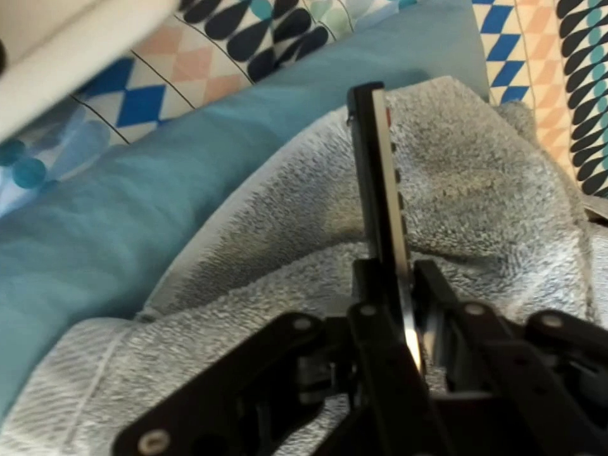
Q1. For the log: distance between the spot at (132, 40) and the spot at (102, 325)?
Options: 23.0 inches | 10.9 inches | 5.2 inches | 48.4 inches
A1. 5.2 inches

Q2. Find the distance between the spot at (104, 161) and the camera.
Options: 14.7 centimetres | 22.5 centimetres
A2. 22.5 centimetres

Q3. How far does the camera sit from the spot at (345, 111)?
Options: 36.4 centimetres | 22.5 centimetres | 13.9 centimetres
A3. 22.5 centimetres

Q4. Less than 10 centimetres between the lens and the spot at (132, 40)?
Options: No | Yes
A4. No

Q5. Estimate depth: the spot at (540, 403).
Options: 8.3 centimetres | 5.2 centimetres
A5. 8.3 centimetres

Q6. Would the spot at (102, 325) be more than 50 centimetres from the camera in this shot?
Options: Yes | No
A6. No

